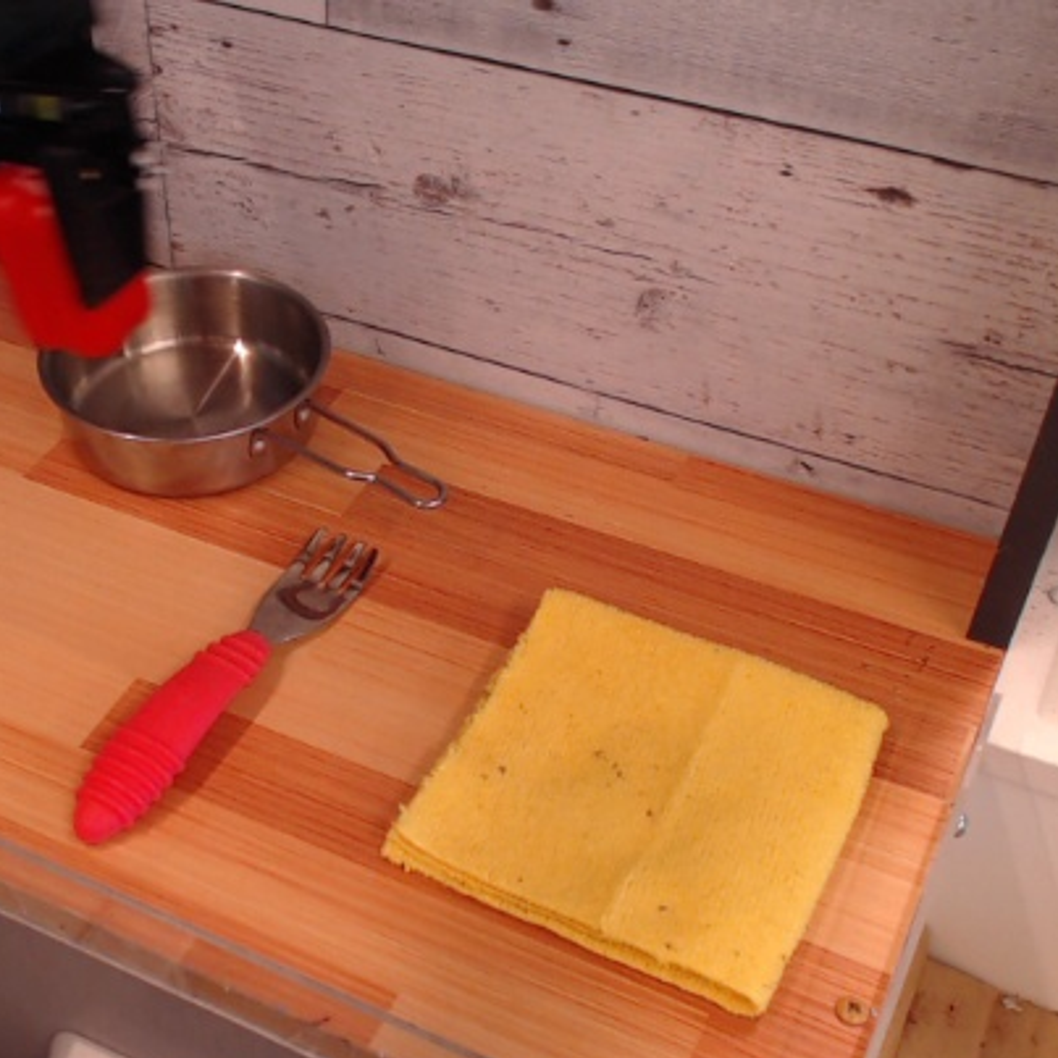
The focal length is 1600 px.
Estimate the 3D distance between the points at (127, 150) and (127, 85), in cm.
1.8
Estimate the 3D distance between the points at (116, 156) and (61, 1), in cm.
4.9
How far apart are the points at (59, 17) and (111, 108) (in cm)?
4.0
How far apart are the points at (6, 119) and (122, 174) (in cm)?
4.6
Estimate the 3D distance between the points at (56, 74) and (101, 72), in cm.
1.2
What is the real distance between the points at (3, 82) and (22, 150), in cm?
2.4
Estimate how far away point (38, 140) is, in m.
0.43
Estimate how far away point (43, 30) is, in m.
0.43
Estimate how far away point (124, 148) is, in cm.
41.9
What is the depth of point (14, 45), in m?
0.42
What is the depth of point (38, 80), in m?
0.41
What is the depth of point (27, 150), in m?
0.44
